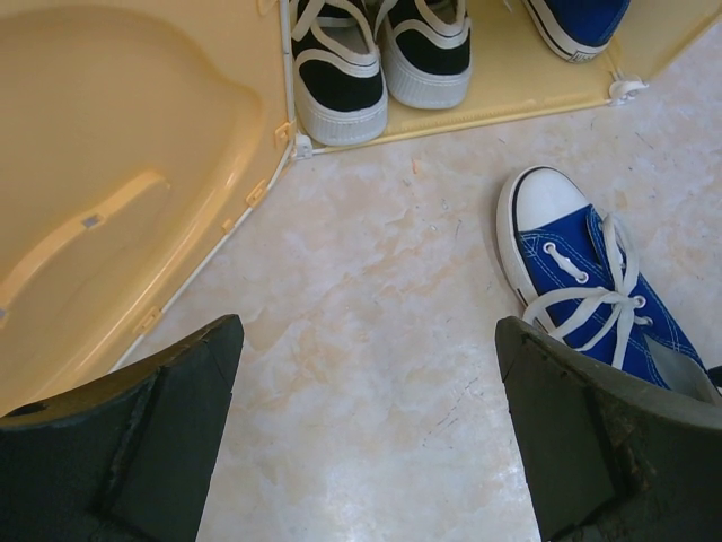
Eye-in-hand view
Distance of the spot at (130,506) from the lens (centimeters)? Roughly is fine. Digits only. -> 8
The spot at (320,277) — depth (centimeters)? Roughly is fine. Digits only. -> 36
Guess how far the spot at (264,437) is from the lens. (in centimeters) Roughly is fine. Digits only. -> 32
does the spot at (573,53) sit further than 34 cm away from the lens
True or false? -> true
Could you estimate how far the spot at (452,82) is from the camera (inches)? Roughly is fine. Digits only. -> 15
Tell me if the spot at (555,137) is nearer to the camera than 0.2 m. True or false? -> false
